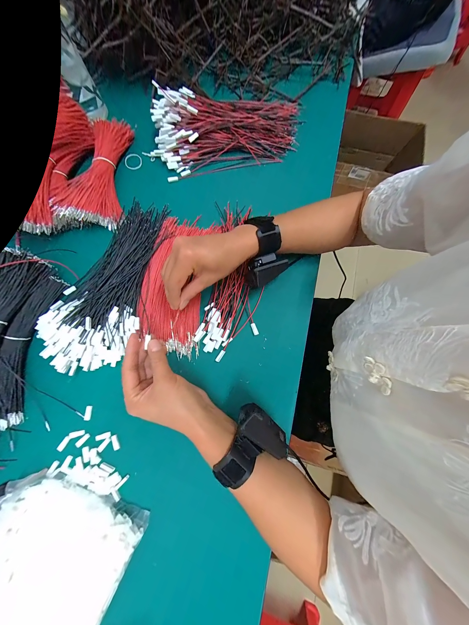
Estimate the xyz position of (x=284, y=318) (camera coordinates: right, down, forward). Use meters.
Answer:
(0.084, 0.010, 0.340)

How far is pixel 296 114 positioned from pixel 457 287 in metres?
0.43

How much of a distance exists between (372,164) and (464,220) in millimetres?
1413

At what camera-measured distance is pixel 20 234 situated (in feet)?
1.04

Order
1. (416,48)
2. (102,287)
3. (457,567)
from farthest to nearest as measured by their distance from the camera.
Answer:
(416,48) → (102,287) → (457,567)

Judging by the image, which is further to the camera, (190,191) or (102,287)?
(190,191)

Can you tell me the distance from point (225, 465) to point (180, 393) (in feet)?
0.30

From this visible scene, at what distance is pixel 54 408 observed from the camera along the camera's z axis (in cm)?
30.6

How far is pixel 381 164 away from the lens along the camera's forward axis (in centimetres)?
120.9

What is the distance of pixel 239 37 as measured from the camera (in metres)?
0.41

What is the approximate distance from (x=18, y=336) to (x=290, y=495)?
0.43 m

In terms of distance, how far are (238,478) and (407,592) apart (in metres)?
0.14

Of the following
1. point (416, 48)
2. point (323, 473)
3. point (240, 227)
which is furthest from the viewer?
point (416, 48)

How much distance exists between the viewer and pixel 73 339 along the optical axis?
11.50 inches

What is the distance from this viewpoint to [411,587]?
14.7 centimetres

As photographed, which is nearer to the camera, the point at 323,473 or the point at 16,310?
the point at 16,310

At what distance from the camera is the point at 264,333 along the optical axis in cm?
33.0

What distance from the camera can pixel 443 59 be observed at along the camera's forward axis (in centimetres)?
100.8

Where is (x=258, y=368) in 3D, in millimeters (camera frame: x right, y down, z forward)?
(37, 88, 316)

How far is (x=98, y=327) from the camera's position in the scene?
313 mm

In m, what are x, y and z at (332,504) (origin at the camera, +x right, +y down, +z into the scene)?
(0.117, 0.229, 0.243)

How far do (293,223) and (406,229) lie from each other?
135 millimetres

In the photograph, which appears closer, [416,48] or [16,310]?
[16,310]
